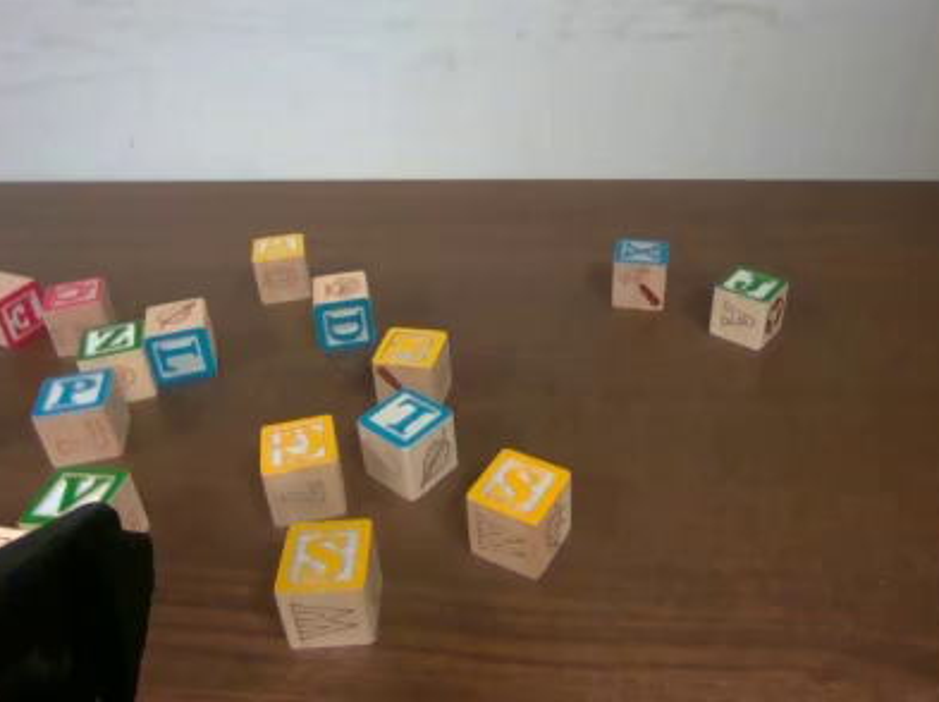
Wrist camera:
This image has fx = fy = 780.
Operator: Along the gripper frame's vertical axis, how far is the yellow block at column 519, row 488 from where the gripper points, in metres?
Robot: Go 0.126 m down.
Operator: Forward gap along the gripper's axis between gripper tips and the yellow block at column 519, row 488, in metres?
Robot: I'd say 0.161 m.
